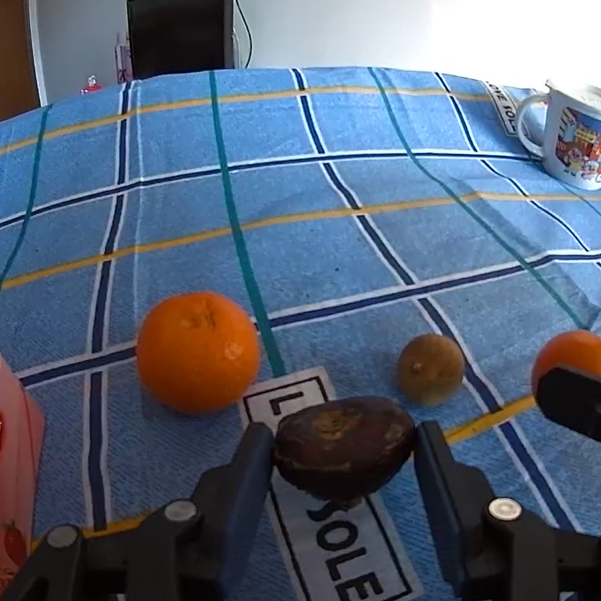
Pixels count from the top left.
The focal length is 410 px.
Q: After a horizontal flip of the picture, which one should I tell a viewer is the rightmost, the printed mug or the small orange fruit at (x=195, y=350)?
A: the small orange fruit
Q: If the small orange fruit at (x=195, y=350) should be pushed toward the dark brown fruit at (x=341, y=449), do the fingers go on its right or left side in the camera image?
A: left
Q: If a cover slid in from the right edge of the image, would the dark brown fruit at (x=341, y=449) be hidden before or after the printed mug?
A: after
